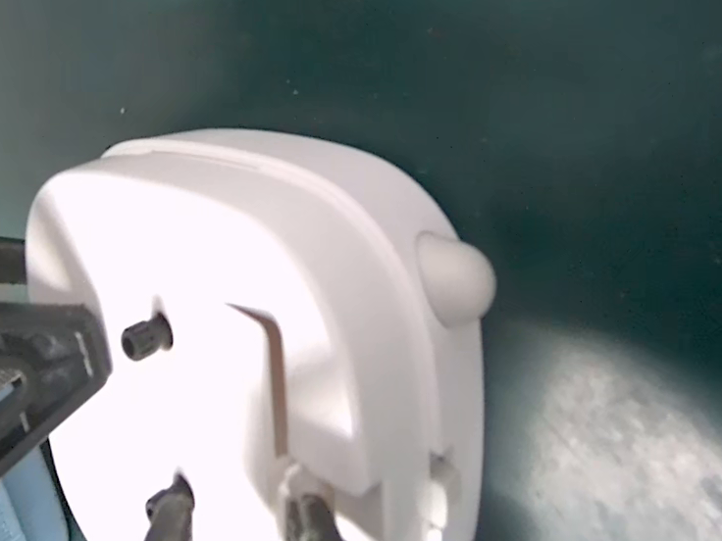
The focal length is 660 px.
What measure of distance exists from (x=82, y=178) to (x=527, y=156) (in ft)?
0.24

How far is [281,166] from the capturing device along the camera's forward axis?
106 mm

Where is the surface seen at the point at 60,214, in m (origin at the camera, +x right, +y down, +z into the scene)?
(-0.056, -0.010, 0.114)

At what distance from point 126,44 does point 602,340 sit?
0.12 metres

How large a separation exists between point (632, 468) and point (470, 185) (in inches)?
1.85

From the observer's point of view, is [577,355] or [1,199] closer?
[577,355]

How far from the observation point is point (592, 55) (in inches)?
4.02

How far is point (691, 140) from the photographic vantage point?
100 millimetres

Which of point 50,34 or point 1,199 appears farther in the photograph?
point 1,199

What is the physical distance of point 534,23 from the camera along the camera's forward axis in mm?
104

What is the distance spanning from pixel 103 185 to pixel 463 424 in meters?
0.07

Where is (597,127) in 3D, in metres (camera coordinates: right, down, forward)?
(0.034, -0.020, 0.105)

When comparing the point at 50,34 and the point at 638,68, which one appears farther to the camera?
the point at 50,34

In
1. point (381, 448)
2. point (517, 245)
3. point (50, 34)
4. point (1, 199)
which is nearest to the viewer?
point (381, 448)

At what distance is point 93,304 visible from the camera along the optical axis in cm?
11.8

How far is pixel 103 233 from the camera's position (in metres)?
0.11

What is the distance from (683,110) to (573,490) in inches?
2.40

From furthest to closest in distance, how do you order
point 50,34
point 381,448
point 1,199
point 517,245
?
point 1,199 → point 50,34 → point 517,245 → point 381,448

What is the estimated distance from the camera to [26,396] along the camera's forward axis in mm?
114

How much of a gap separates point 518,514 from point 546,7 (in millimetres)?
82

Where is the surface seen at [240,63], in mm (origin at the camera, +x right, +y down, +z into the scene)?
(-26, -42, 137)

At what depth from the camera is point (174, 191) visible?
0.10 m

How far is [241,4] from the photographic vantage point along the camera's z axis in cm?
13.2
